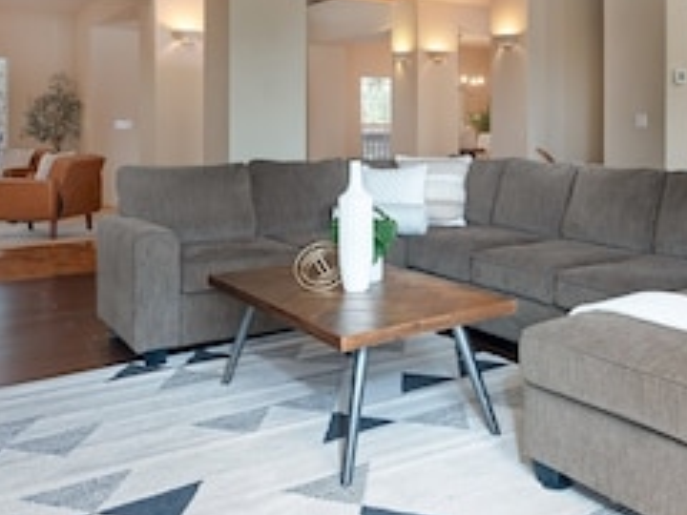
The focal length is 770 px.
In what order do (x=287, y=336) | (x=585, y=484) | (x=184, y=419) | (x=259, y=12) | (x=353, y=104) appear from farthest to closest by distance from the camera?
1. (x=353, y=104)
2. (x=259, y=12)
3. (x=287, y=336)
4. (x=184, y=419)
5. (x=585, y=484)

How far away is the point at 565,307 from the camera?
3197mm

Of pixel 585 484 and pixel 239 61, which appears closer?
pixel 585 484

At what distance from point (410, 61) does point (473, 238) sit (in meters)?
5.19

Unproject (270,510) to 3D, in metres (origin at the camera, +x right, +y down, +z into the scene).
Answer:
(-0.16, 0.66, 2.30)

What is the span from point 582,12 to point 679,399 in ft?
21.4

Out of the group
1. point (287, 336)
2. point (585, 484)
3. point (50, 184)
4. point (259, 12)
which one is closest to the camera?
point (585, 484)

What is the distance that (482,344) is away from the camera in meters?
3.67

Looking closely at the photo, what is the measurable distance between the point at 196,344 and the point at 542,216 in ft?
6.04

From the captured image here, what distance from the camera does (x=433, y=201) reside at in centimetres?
457

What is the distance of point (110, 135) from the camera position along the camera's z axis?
1054 cm

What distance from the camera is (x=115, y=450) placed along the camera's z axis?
2.80m

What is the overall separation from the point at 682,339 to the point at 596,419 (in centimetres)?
31

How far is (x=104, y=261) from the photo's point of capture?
4.19 m

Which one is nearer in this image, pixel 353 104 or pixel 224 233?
pixel 224 233

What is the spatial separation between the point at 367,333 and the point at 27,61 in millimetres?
10196

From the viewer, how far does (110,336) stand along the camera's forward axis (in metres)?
4.28

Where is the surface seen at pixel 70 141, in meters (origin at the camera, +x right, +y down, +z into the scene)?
(-3.41, -1.60, 11.04)

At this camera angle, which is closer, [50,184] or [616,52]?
[616,52]

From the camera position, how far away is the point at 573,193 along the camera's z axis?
3.99m

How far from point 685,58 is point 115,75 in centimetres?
732

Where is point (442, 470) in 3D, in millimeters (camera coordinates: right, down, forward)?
(320, 624, 2421)

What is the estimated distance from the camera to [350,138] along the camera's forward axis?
42.8 feet
